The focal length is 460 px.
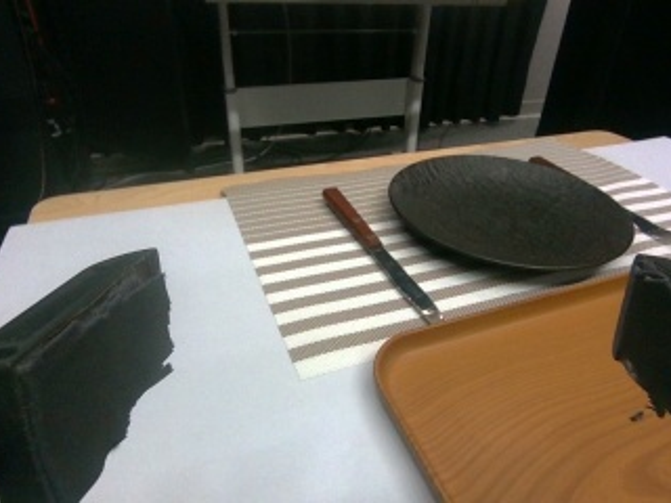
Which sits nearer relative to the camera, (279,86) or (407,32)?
(279,86)

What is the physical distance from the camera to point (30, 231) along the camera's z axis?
386mm

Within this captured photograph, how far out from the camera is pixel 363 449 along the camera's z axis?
8.80 inches

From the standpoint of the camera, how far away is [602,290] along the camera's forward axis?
1.055ft

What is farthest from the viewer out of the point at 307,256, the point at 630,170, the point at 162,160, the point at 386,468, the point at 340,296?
the point at 162,160

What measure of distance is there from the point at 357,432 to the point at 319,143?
2136 mm

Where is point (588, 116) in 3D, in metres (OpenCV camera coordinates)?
(0.830, -0.445, 1.461)

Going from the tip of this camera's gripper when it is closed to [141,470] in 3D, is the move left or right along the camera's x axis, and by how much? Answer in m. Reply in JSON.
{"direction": "left", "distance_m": 0.104}

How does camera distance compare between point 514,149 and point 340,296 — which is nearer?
point 340,296

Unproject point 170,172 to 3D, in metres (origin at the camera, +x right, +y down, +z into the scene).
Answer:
(-0.676, -0.324, 1.879)

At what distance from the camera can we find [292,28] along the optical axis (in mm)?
1772

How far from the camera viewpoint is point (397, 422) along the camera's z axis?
8.71 inches

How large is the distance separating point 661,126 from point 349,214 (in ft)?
4.219

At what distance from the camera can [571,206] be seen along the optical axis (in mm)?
419

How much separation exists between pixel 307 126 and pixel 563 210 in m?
1.950

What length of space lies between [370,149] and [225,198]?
6.146ft

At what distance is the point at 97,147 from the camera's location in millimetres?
1787

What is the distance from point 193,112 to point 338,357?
1852 mm

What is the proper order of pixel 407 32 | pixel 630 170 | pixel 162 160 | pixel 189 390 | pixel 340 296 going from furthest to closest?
pixel 407 32, pixel 162 160, pixel 630 170, pixel 340 296, pixel 189 390

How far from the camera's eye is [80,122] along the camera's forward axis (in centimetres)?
173.7

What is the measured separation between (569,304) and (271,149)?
1.990 m

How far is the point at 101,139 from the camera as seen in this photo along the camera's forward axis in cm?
175.8

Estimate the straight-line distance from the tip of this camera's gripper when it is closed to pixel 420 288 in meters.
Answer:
0.221

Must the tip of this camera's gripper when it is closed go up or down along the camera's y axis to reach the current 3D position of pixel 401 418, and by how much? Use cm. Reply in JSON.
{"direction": "down", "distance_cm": 7.5}

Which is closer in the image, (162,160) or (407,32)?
(162,160)

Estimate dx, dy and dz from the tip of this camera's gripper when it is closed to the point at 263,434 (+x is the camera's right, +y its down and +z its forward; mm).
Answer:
(-50, 86, 117)

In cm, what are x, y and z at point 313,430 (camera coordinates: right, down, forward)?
(-1.1, 9.2, 23.2)
